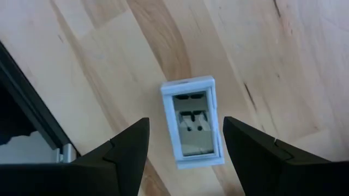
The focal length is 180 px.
Q: Tell the distance of the fingers tips to the pale blue case @ (191, 122).
A: 1.3 centimetres
